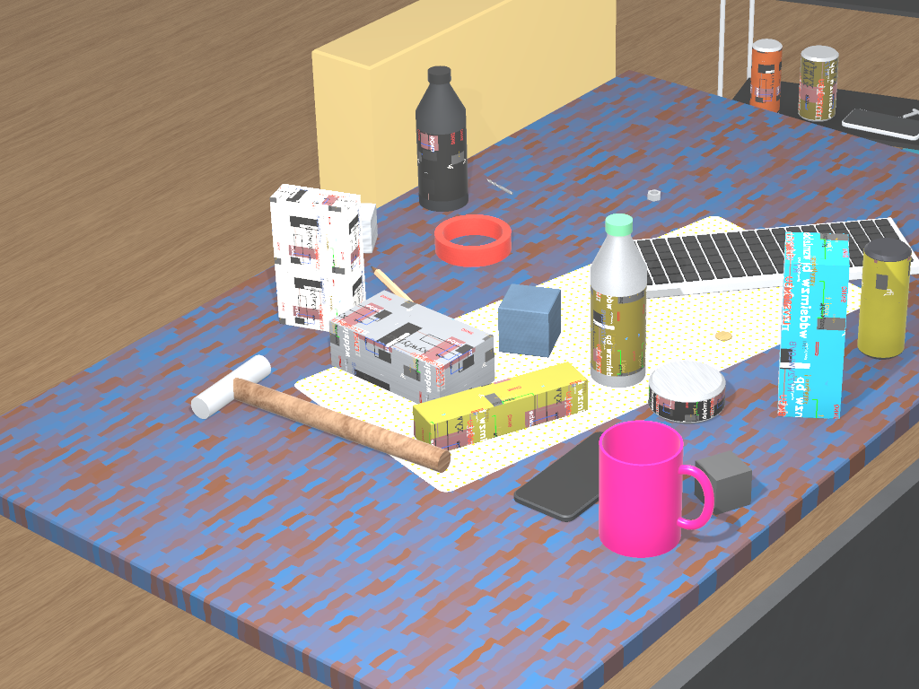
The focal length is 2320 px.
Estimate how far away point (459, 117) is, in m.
2.952
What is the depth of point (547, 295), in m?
2.683
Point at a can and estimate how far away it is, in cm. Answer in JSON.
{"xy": [884, 298], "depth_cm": 261.0}
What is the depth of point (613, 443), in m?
2.348
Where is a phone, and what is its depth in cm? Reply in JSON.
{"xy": [565, 484], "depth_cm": 243.7}
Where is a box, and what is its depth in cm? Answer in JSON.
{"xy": [501, 407], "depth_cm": 251.8}
